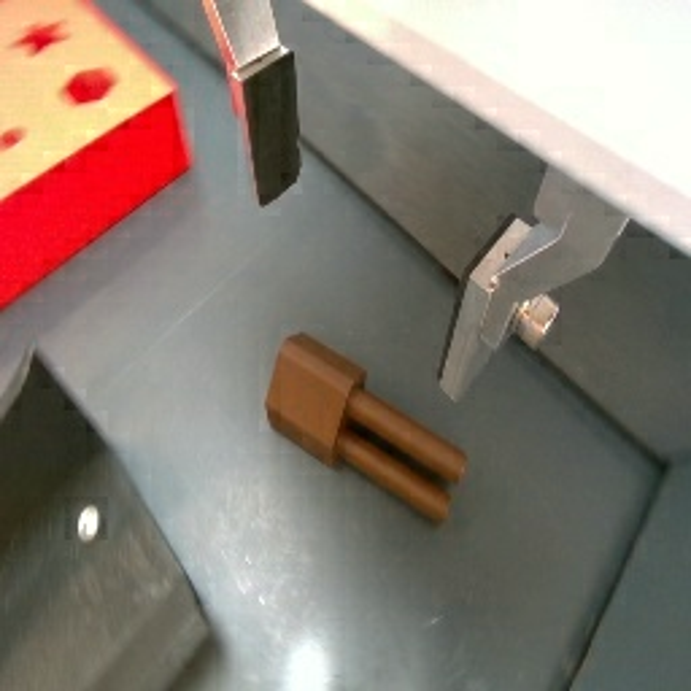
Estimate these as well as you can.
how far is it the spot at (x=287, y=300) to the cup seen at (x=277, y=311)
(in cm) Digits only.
Can't see any cup.

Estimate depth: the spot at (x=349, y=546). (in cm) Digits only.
21.1

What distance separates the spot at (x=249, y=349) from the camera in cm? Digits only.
25.9

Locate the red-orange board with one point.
(x=55, y=190)

